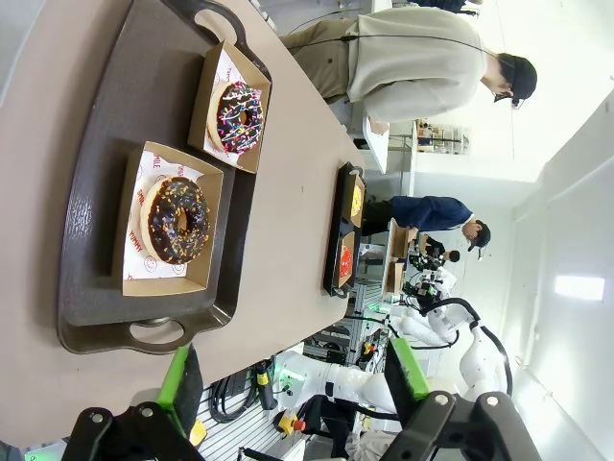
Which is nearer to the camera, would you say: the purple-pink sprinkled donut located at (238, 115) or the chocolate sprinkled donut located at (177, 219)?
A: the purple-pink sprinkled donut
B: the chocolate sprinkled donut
B: the chocolate sprinkled donut

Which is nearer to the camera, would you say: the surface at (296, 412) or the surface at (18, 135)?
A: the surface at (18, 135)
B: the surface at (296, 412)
A: the surface at (18, 135)

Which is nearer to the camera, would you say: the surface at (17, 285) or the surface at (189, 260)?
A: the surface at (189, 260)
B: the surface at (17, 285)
B: the surface at (17, 285)

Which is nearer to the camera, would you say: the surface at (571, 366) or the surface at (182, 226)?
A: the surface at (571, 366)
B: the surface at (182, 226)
B: the surface at (182, 226)

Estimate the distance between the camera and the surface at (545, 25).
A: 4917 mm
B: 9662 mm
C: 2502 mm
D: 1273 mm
C: 2502 mm

